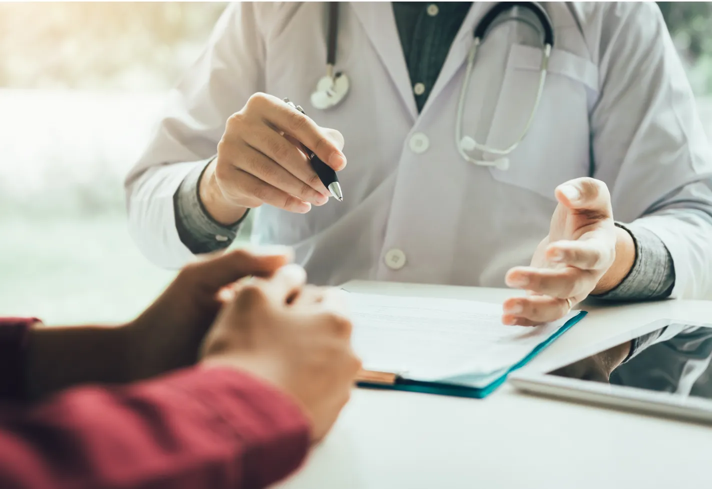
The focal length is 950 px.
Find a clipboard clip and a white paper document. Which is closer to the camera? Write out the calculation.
Clipboard clip: at (378, 377), depth ≈ 81.9 cm
White paper document: at (441, 337), depth ≈ 91.1 cm
Compare the depths: 81.9 < 91.1
Closer: clipboard clip
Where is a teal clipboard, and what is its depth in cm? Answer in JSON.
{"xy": [463, 388], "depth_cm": 79.8}
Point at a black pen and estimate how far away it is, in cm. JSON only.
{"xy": [322, 167], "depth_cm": 103.2}
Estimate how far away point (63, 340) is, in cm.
74.5
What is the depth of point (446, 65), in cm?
131.8
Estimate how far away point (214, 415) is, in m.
0.580
